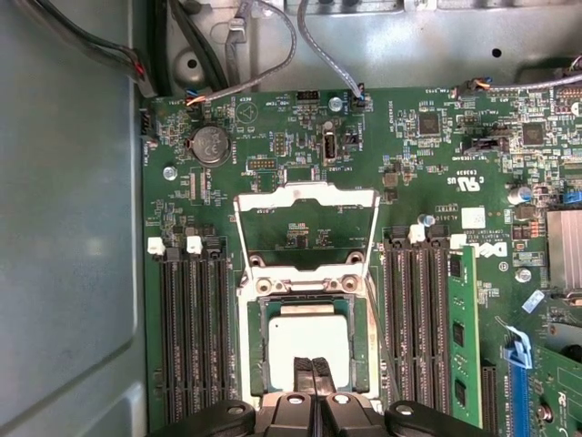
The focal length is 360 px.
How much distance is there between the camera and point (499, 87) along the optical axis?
0.20 metres

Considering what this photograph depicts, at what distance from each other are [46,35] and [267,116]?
0.347ft

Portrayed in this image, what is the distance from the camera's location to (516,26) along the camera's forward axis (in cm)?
21.6

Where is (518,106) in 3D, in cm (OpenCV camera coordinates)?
(12.9, -6.5, 20.1)

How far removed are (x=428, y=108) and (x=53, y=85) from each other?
0.18 m

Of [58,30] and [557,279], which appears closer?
[58,30]

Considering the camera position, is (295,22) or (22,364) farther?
(295,22)

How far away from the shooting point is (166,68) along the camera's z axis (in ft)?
0.72

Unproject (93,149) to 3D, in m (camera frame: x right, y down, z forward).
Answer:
(-0.089, -0.033, 0.161)

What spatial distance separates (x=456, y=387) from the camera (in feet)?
0.60

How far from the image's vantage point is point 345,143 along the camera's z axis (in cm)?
19.4

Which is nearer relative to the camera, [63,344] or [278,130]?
[63,344]

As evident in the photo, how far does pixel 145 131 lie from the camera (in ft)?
0.64

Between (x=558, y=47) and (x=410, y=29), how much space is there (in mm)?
90

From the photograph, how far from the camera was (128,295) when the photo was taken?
0.19 meters

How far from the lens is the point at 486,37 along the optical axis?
0.710 feet

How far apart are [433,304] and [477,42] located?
0.524ft

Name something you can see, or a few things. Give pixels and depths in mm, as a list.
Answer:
- cpu cover [305, 191]: 147 mm
